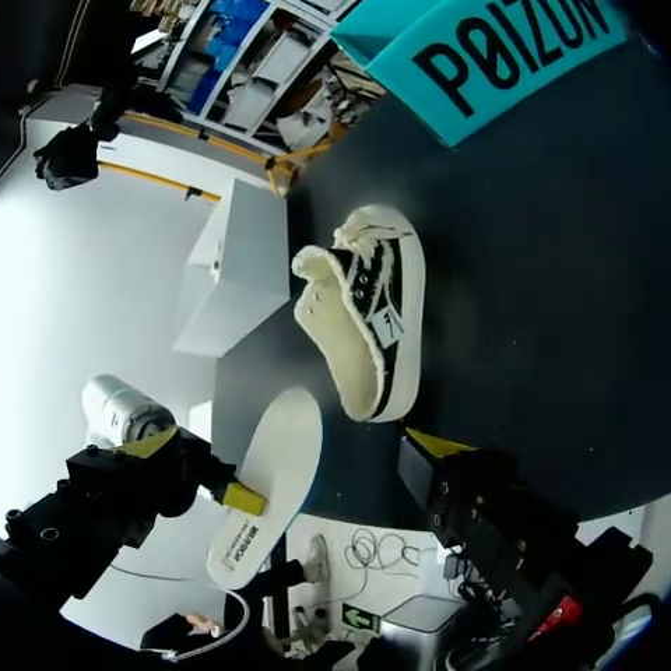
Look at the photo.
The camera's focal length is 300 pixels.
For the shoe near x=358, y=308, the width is 13.5 centimetres.
